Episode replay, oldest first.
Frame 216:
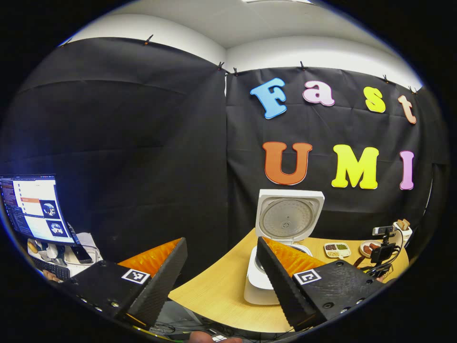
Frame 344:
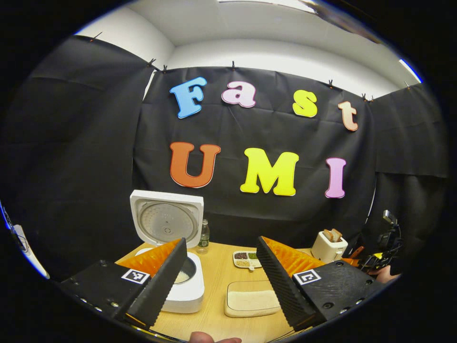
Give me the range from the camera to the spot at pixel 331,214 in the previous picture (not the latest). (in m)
0.736
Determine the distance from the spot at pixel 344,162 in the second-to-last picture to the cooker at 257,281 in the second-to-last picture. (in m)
0.840
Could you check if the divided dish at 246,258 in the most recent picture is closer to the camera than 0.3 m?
no
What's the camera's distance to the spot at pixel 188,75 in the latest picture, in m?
0.867
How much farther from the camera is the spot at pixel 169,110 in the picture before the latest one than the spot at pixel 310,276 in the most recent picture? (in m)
0.627
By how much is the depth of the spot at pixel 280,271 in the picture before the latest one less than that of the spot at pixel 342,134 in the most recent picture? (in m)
0.688
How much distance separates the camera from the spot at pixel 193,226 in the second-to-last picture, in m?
0.829
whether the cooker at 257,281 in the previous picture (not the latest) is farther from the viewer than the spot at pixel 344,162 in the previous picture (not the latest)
no
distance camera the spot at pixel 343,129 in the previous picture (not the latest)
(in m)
0.693
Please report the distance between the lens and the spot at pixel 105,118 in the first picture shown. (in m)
0.440
